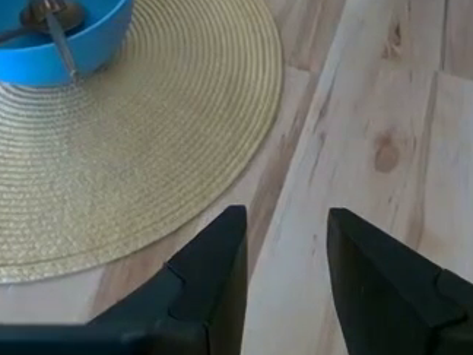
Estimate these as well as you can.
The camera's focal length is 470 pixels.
Q1. To aim at the wooden fork at (50, 21), where should the TCP go, across and up or down? In millimetres, please. Answer in JSON. Use signs: + is right and up.
A1. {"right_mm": -144, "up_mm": 29}

Q2. How deep is the wooden fork at (50, 21) relative to the fingertips, in the gripper's pointing direction? In millimetres, please. Answer in JSON.
A2. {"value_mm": 224}

